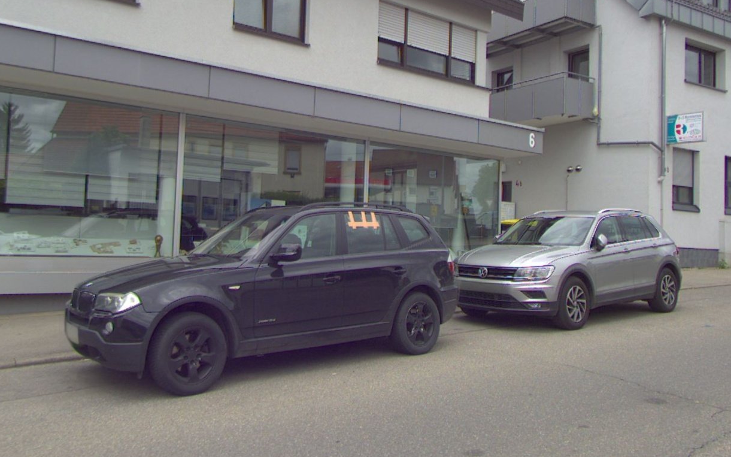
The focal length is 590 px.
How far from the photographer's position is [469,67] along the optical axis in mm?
15165

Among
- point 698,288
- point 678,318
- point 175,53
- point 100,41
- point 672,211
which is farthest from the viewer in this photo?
point 672,211

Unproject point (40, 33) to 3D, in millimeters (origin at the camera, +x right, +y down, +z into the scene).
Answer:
(-4303, -2481, 7218)

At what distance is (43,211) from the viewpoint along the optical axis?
9.26 meters

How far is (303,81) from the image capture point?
32.6 ft

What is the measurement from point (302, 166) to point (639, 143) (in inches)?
402

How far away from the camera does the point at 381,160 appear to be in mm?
17382

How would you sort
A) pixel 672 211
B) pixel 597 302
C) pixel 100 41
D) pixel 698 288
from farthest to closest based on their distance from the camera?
pixel 672 211, pixel 698 288, pixel 597 302, pixel 100 41

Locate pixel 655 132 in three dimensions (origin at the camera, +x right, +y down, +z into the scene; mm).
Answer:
(8368, -2744, 18415)

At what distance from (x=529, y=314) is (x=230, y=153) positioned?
225 inches

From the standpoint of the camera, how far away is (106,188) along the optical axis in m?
9.25

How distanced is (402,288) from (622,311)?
466 centimetres

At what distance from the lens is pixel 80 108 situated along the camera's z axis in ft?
29.2

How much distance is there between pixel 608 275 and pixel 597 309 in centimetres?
86

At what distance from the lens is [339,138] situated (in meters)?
12.5

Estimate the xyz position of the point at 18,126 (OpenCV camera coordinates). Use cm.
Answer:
(-532, -150, 838)

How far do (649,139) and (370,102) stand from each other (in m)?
10.8

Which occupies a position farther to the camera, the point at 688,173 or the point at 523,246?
the point at 688,173

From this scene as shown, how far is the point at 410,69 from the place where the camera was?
44.2 feet

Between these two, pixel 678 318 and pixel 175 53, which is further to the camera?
pixel 175 53

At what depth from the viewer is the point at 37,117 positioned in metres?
8.50

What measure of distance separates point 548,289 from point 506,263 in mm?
626
